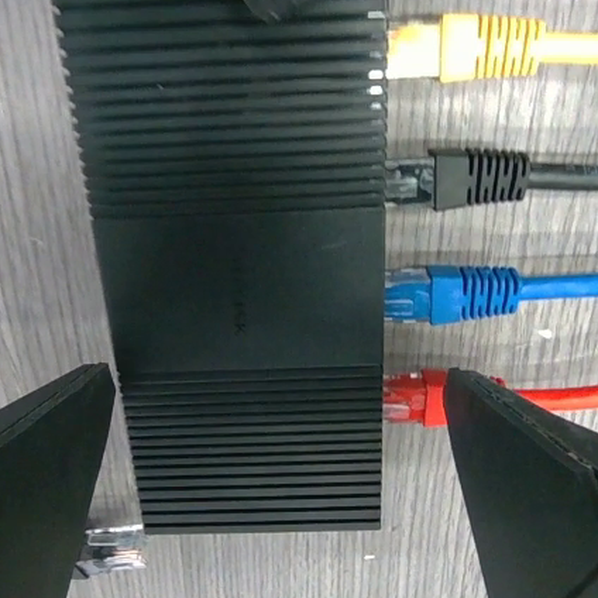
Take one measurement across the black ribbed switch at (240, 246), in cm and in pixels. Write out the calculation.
True size ≈ 6.4 cm
Endpoints: (96, 249), (385, 244)
Apparent size = √((385 − 96)² + (249 − 244)²) = 289 px
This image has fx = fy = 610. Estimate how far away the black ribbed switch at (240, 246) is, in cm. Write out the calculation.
Depth = focal length × true size ÷ apparent size = 610 × 6.4 ÷ 289 = 13.5 cm
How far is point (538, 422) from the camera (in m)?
0.102
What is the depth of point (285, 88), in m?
0.122
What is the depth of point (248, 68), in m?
0.120
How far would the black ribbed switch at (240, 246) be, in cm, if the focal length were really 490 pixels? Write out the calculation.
Depth = focal length × true size ÷ apparent size = 490 × 6.4 ÷ 289 = 10.9 cm
